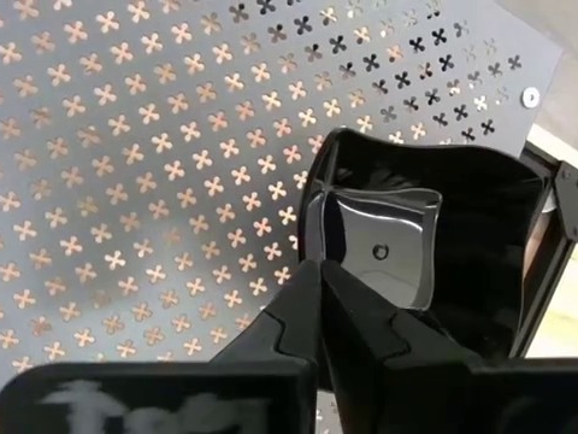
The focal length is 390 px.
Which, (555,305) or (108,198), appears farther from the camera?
(555,305)

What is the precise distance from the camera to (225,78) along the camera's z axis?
15.1 cm

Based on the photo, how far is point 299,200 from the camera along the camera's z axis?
164 mm

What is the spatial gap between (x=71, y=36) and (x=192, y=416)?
146 mm

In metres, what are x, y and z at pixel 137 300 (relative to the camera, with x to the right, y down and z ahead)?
(-0.059, 0.033, 0.153)

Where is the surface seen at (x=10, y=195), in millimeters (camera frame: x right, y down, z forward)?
(-98, -7, 138)

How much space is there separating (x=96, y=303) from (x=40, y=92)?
79 millimetres

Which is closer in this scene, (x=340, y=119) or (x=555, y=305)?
(x=340, y=119)

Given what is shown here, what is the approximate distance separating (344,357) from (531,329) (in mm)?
396

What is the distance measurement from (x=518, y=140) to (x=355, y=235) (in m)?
0.096

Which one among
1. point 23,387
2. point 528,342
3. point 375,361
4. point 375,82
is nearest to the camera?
point 23,387

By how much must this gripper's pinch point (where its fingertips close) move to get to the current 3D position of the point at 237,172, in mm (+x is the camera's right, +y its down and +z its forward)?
(-31, -35, 48)

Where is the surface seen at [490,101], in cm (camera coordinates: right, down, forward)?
(9.4, -5.3, 18.0)

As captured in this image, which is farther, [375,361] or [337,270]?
[337,270]

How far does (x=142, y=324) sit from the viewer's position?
0.155 metres

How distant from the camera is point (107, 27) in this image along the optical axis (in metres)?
0.138

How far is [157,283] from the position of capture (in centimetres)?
15.4

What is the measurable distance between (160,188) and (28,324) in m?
0.069

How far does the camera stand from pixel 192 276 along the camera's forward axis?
6.20 inches

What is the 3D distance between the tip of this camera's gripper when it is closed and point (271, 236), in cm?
5.8

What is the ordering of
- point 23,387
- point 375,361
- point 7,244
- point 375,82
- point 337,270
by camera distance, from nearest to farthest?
point 23,387 < point 375,361 < point 337,270 < point 7,244 < point 375,82

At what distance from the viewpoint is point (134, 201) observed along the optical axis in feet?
0.488

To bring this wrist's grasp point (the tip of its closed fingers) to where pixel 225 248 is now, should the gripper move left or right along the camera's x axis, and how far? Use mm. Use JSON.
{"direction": "left", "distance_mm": 37}

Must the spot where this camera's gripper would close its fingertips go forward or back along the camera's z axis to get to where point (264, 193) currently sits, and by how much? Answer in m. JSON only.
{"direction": "forward", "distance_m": 0.051}

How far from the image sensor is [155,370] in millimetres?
35

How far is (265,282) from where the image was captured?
6.51 inches

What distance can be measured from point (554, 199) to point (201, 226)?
1.183ft
